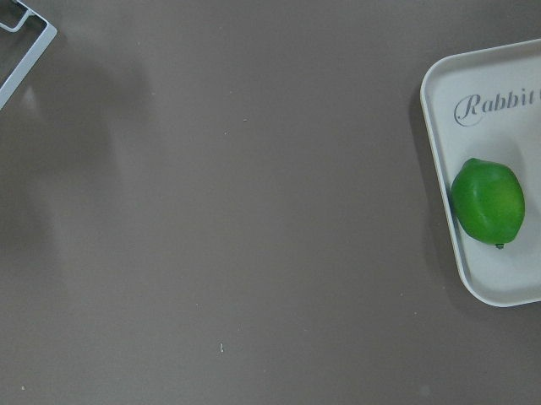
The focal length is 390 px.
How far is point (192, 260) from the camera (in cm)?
35.3
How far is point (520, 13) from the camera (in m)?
0.353
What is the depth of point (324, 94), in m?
0.357
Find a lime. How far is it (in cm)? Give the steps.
Location: (487, 196)
Edge pixels: (475, 238), (500, 164)
Size in pixels = √((500 − 475)² + (238 − 164)²) = 78 px
Actual size ≈ 6.1 cm
Distance from the camera = focal length × actual size ÷ size in pixels = 390 × 6.1 ÷ 78 = 30.5 cm
